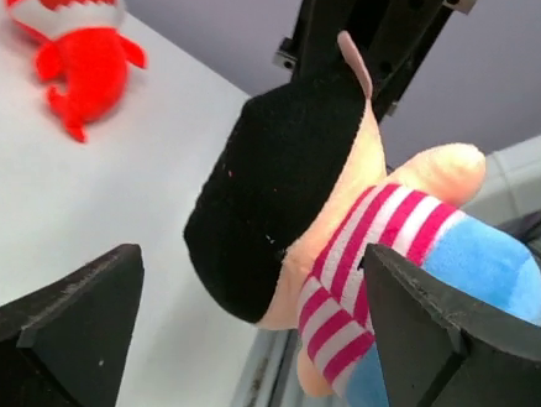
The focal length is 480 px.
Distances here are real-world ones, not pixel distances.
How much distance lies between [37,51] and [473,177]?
0.516m

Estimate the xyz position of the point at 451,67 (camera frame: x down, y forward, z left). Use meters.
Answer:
(-0.191, 0.675, -0.255)

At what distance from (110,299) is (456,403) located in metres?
0.092

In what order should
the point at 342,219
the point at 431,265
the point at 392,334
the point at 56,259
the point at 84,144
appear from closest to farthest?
the point at 392,334 < the point at 431,265 < the point at 342,219 < the point at 56,259 < the point at 84,144

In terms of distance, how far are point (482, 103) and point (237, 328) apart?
49.3 centimetres

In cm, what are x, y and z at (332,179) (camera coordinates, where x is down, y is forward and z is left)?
(-0.9, 18.3, -2.4)

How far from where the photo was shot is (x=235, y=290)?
200 millimetres

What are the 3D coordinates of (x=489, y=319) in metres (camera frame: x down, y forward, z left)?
(0.021, 0.087, -0.040)

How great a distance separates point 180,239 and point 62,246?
0.112 m

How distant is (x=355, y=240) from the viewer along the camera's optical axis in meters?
0.171

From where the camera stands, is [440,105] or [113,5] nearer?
[113,5]

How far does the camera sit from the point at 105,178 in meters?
0.470

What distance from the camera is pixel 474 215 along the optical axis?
1.409ft

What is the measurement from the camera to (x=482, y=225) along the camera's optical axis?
0.558ft

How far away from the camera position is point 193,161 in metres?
0.555

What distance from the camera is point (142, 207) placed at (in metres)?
0.473

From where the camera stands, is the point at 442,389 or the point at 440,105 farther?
the point at 440,105

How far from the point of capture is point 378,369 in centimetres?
15.9

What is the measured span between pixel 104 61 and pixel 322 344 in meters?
0.430

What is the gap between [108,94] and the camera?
50.3cm

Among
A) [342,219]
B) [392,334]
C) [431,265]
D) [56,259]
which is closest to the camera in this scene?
[392,334]

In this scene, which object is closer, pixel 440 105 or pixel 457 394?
pixel 457 394

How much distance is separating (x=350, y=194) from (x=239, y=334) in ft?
0.945
